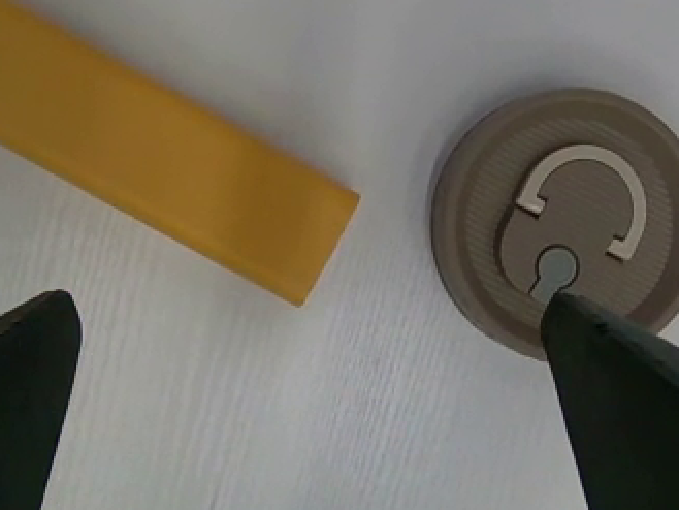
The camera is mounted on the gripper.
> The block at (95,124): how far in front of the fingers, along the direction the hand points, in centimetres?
14.0
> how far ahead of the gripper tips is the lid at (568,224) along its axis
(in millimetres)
131
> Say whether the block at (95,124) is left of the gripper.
yep
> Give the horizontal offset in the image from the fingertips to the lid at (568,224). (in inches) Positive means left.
-4.0
